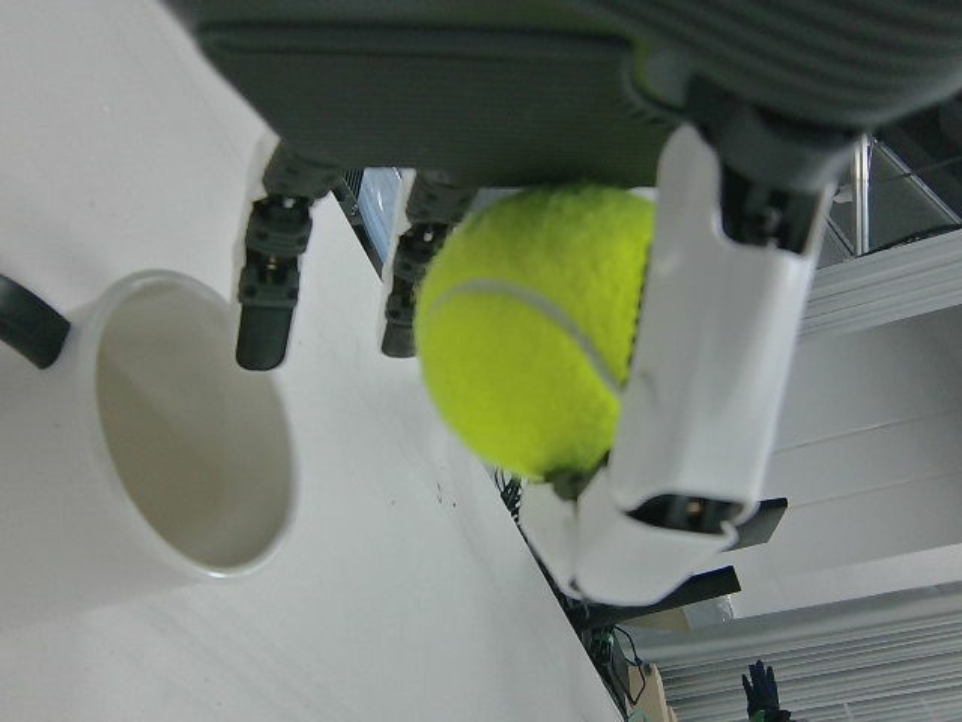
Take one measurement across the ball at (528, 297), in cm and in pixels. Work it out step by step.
Real span: about 4.8 cm
Opposite edges: (501, 467), (547, 188)
Span in pixels = sqrt((547 - 501)^2 + (467 - 188)^2) = 283 px
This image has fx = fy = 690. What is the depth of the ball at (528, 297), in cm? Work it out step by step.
Depth = focal length * real span / span in pixels = 690 * 4.8 / 283 = 11.7 cm
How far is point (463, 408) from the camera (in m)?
0.121
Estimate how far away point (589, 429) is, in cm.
11.0
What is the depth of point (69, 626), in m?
0.239
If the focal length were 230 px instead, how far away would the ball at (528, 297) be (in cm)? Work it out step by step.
Depth = focal length * real span / span in pixels = 230 * 4.8 / 283 = 3.9 cm
